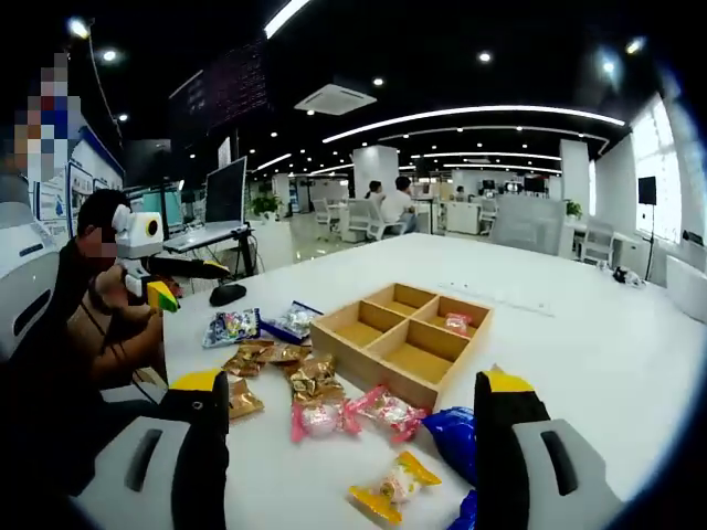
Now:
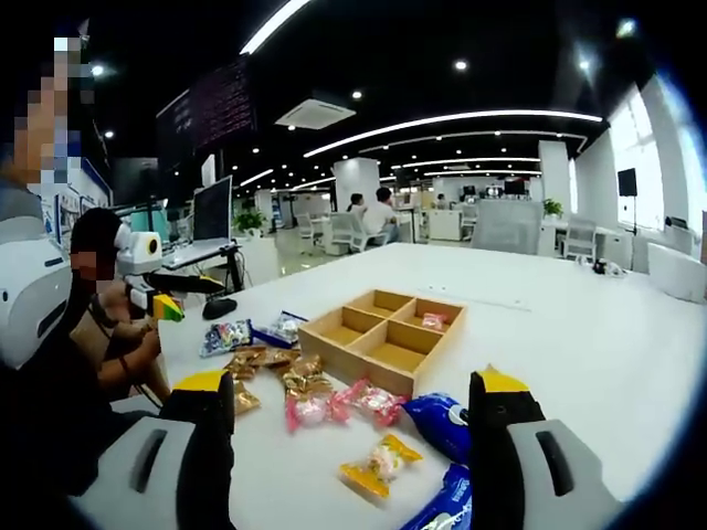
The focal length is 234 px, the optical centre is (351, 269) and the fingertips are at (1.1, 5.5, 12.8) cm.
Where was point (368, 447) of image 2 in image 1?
[382, 466]
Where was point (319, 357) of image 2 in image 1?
[332, 356]
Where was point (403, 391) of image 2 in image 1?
[424, 403]
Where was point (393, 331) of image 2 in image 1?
[414, 332]
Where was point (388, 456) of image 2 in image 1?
[403, 479]
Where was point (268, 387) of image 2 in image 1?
[274, 387]
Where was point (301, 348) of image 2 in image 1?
[312, 344]
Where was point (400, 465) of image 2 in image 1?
[416, 489]
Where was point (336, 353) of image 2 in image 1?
[351, 355]
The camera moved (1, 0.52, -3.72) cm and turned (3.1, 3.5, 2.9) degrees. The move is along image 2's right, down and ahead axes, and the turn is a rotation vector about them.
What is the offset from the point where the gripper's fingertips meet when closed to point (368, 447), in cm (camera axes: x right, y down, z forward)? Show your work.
In image 1: (382, 466)
Lens distortion: too large to triangulate
Depth by eye ~ 18.3 cm
Right of the camera ~ 1.7 cm
Down from the camera ~ 17.9 cm
Offset = (right, down, depth) - fingertips = (1.7, 17.9, 18.3) - (1.1, 5.5, 12.8) = (0.6, 12.4, 5.5) cm
Between the fingers? no
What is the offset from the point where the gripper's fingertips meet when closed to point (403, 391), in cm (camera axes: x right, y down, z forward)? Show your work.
In image 1: (424, 403)
Lens distortion: too large to triangulate
Depth by eye ~ 23.7 cm
Right of the camera ~ 6.0 cm
Down from the camera ~ 14.0 cm
Offset = (right, down, depth) - fingertips = (6.0, 14.0, 23.7) - (1.1, 5.5, 12.8) = (4.9, 8.5, 10.9) cm
Between the fingers? no
